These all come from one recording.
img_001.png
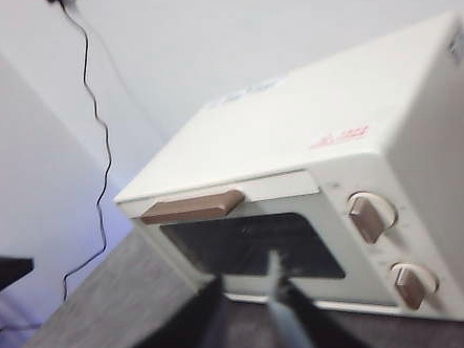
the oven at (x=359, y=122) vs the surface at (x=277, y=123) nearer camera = the oven at (x=359, y=122)
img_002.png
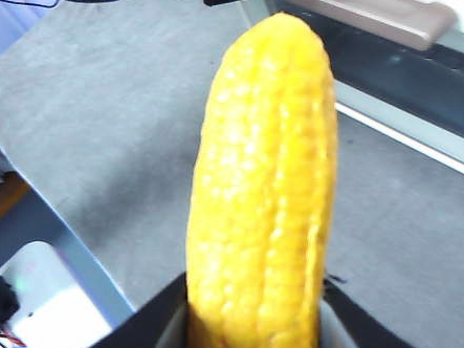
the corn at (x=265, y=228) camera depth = 3.9in
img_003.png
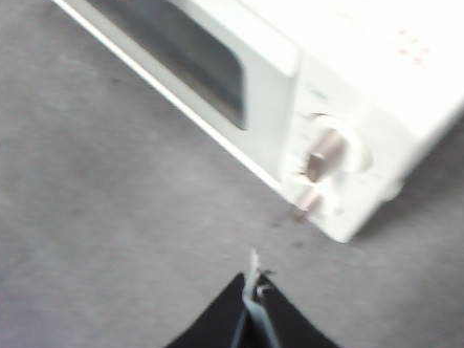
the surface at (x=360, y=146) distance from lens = 8.4in
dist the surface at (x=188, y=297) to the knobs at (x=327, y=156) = 7.3in
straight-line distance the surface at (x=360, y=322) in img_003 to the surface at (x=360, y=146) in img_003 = 7.0in
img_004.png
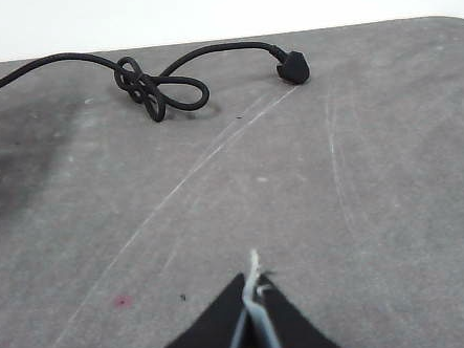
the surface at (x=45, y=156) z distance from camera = 17.6in
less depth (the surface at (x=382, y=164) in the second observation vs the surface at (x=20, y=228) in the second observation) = the surface at (x=382, y=164) in the second observation
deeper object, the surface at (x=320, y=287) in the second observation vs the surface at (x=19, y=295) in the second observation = the surface at (x=19, y=295) in the second observation
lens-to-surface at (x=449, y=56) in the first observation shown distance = 14.9in
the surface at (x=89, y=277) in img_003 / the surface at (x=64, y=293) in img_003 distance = 0.8in
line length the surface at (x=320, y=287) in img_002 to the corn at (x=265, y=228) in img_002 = 0.8in
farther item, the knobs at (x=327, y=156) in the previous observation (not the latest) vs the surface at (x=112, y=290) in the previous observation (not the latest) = the surface at (x=112, y=290) in the previous observation (not the latest)
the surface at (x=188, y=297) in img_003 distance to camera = 13.7in
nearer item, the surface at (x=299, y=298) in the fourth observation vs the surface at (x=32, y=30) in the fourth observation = the surface at (x=299, y=298) in the fourth observation
